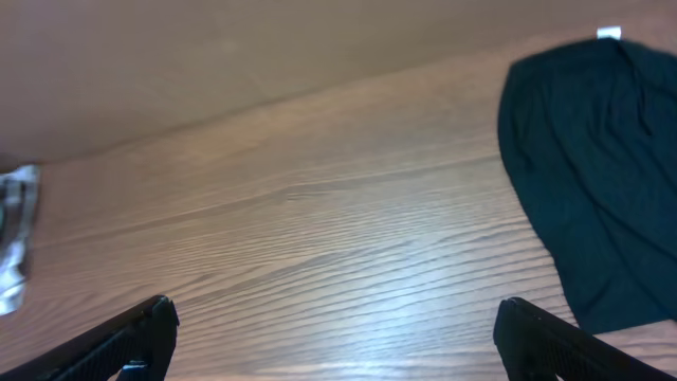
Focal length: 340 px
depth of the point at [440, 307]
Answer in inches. ~14.5in
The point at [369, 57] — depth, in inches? ~18.8in
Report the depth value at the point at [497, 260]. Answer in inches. ~14.6in
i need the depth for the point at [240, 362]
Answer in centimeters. ~40.1cm
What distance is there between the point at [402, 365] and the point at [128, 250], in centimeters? ~41.6cm
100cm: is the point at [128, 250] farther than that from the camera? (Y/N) N
